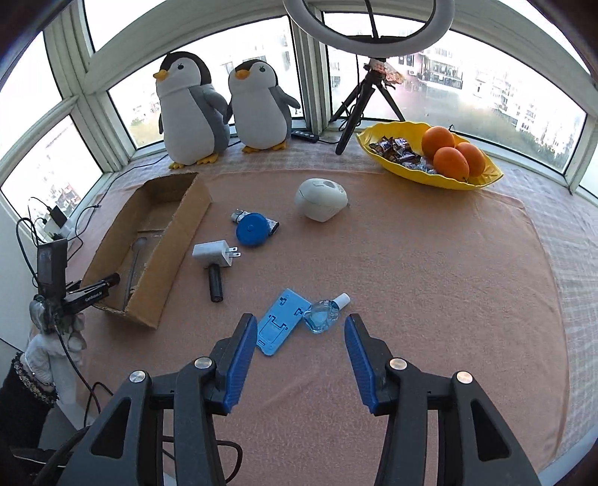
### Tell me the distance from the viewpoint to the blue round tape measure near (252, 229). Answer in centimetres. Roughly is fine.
32 cm

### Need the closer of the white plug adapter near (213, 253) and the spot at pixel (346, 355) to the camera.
the spot at pixel (346, 355)

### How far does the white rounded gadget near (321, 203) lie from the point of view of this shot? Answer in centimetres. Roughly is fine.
29 cm

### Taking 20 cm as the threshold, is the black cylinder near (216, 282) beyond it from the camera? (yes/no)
yes

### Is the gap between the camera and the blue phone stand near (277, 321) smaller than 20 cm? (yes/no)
no

